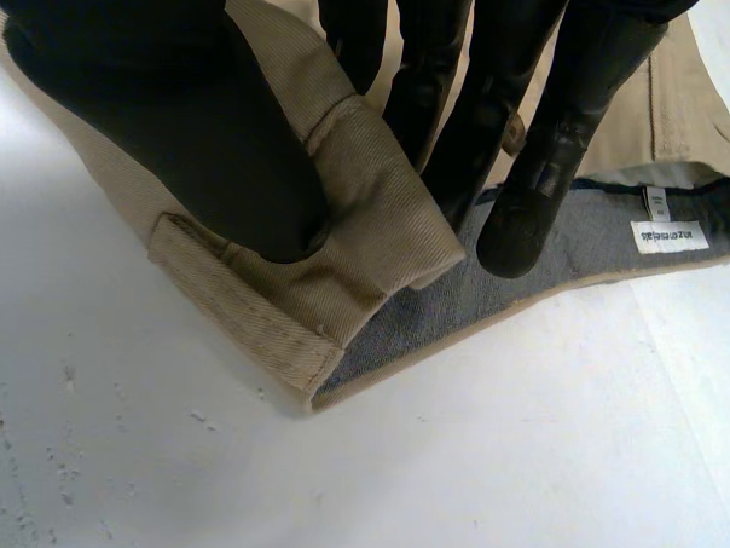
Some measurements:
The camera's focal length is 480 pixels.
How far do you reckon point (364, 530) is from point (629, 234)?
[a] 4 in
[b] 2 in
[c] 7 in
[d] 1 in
c
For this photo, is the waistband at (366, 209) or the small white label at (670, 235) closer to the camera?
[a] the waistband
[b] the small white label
a
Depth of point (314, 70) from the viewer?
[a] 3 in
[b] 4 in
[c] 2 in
b
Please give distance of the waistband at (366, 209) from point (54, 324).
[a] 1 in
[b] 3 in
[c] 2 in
b
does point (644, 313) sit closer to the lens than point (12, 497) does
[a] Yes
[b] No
b
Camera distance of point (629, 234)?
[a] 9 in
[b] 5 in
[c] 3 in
a
